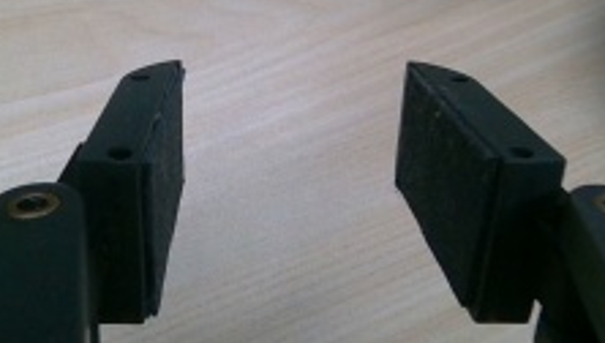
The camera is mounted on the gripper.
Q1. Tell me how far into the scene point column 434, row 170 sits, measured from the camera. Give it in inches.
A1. 3.9 in.

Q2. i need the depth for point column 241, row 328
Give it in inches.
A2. 5.8 in.

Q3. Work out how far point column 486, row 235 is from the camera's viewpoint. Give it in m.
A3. 0.084 m.

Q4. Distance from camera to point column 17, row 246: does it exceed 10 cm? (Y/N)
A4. N.

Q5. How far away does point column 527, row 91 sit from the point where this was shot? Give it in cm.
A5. 19.8 cm.

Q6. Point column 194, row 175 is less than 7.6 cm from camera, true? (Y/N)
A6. N.

